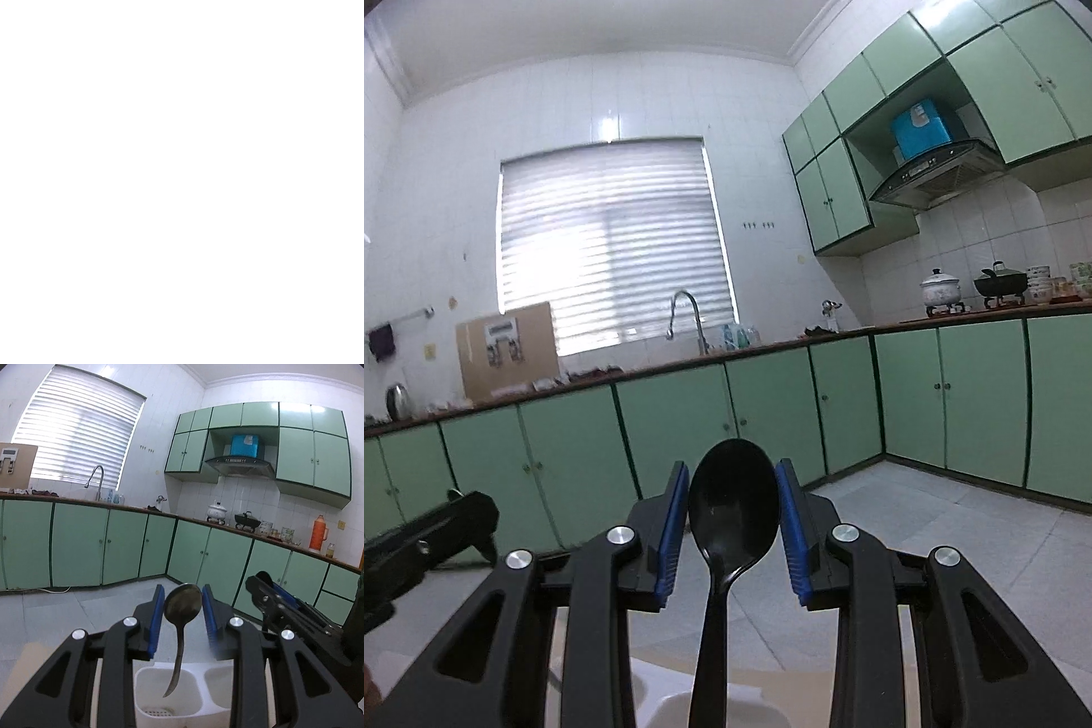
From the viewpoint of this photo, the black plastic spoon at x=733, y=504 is 0.10 m away.
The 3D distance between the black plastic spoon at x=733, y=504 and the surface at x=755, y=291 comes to 2.15 m.
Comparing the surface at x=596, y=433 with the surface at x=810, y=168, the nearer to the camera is the surface at x=596, y=433.
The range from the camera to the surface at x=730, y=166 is 2.17 m.
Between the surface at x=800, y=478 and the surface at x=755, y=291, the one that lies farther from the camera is the surface at x=755, y=291.
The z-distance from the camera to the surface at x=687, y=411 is 1.45 m.
